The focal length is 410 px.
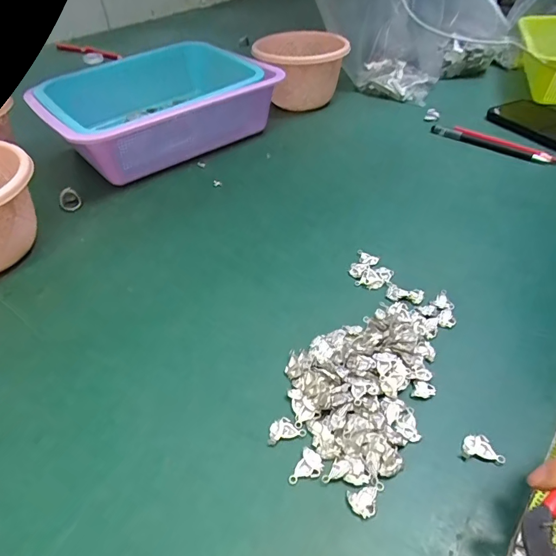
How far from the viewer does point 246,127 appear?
60.4cm

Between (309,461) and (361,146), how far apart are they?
1.464ft

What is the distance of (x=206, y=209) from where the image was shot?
46.4cm

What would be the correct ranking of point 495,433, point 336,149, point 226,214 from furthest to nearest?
point 336,149 → point 226,214 → point 495,433

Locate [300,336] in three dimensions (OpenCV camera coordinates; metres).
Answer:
(0.018, 0.047, 0.324)

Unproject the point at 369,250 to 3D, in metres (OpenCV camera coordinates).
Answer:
(0.091, -0.027, 0.401)

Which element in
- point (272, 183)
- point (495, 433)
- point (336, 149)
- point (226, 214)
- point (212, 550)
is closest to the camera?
point (212, 550)

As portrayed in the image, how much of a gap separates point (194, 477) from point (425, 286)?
23.8 cm

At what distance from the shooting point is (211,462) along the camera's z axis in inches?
9.99

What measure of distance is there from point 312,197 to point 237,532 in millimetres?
357

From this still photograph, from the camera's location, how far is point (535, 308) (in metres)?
0.337

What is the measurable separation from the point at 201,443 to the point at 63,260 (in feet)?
0.821

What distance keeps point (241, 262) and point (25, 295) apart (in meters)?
0.202

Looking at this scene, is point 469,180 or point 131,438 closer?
point 131,438

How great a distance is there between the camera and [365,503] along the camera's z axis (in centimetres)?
23.0

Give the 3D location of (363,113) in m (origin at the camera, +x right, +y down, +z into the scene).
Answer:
(0.135, -0.260, 0.640)

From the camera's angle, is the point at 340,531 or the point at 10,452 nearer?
the point at 340,531

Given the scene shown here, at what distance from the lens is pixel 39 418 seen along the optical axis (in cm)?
28.1

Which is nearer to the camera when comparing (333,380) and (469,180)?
(333,380)

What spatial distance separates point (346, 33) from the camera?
0.687 meters

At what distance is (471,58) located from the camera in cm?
68.5

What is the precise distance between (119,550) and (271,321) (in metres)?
0.182

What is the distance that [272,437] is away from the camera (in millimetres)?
261
